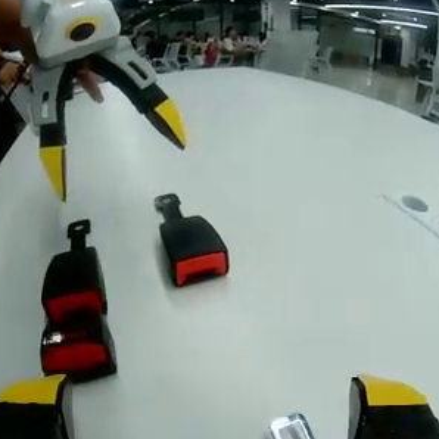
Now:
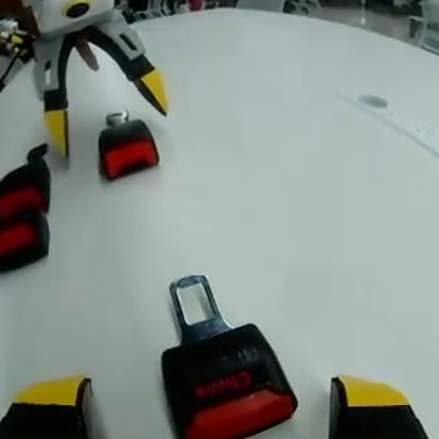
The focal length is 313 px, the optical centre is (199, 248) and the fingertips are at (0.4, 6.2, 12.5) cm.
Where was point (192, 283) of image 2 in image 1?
[288, 422]
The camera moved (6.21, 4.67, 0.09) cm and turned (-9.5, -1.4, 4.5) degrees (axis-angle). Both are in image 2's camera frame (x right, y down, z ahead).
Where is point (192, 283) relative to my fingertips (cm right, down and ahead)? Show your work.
Same point in image 1: (288, 422)
Lens distortion: too large to triangulate
Depth by eye ~ 17.6 cm
Right of the camera = (x - centre x) * depth / focal length = (192 - 199) * 17.6 / 313 = -0.4 cm
Down from the camera = (y - centre y) * depth / focal length = (283 - 248) * 17.6 / 313 = 2.0 cm
From the fingertips = (right, down, depth) - fingertips = (-0.4, 2.0, 17.6) - (0.4, 6.2, 12.5) = (-0.8, -4.2, 5.1) cm
Would the fingertips close on that exact spot? no
